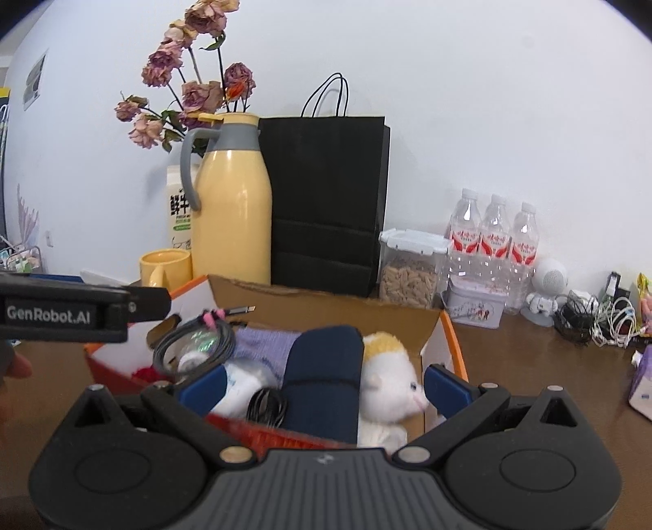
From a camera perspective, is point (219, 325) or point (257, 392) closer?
point (257, 392)

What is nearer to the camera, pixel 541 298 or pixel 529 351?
pixel 529 351

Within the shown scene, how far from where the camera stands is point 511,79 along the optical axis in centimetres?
40.9

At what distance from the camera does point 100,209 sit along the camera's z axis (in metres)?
0.853

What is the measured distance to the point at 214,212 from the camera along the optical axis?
42.2 centimetres

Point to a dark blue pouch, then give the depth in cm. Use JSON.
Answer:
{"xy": [326, 375], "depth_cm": 23.6}

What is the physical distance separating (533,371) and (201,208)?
0.547 m

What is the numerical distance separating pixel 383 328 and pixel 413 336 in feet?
0.129

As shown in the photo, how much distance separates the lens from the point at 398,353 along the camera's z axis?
10.92 inches

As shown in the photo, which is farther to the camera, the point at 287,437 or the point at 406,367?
the point at 406,367

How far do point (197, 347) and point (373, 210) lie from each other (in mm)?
350

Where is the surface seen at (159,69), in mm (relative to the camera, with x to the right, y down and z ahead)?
(-341, -457, 418)

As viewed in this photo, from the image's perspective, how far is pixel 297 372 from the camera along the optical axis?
9.78 inches

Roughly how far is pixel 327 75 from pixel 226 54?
0.288m

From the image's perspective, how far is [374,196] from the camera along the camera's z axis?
1.575ft

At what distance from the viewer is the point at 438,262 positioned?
463mm

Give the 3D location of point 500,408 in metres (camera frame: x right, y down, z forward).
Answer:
(0.051, 0.033, 0.074)

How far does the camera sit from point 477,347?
16.30 inches
